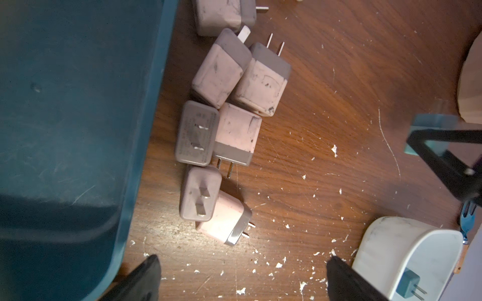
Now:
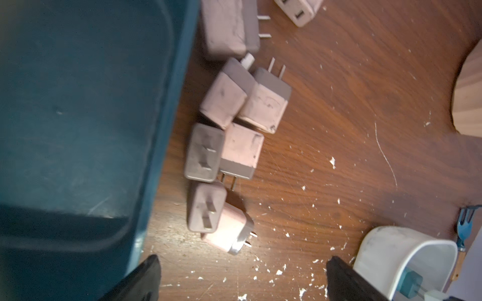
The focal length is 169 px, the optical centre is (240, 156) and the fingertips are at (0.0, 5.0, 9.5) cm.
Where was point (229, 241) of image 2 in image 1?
[226, 232]
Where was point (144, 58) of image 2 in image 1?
[127, 29]
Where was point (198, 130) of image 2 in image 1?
[189, 107]
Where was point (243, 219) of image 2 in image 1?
[240, 209]
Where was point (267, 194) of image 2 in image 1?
[266, 183]
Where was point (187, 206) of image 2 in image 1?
[180, 194]
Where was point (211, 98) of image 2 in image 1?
[203, 72]
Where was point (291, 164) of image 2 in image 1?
[291, 151]
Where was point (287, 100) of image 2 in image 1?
[286, 79]
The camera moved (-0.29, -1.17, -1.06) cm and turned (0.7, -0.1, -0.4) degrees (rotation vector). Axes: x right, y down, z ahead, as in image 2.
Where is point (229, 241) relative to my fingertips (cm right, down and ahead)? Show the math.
In image 1: (226, 232)
Lens distortion: small
Corrected for the turn = (226, 232) rotated by (-0.7, 0.1, 0.4) degrees = (226, 234)
Disparity in y = 234 - 241 = -7 px, too small to triangulate
Depth by eye ≈ 17.5 cm
Right of the camera ≈ -1.1 cm
Down from the camera ≈ 8.2 cm
Offset = (right, down, depth) - fingertips = (-1.1, 8.2, 17.5) - (0.0, 5.0, 9.5) = (-1.1, 3.2, 8.0) cm
Would closing now pinch that exact spot? no
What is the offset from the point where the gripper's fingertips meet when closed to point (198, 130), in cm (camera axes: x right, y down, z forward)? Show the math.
In image 1: (189, 107)
Lens distortion: small
Corrected for the turn = (189, 107) rotated by (-0.7, 0.1, 0.4) degrees = (190, 109)
Disparity in y = 109 - 130 = -21 px
Pixels from centre = 109 - 156 = -47 px
Depth = (focal length × move down - pixels from centre × move ahead) / disparity = (169 × (-1.17) - (-47) × (-1.06)) / (-21) = (-197.73 - 49.82) / (-21) = -247.55 / (-21) = 11.8 cm
Right of the camera = (x - centre x) × depth / focal length = (198 - 240) × 11.8 / 169 = -2.9 cm
Down from the camera = (y - centre y) × depth / focal length = (130 - 156) × 11.8 / 169 = -1.8 cm
Offset = (right, down, depth) - fingertips = (-2.9, -1.8, 11.8) - (0.0, 5.0, 9.5) = (-2.9, -6.8, 2.3) cm
Would closing now pinch that exact spot? no
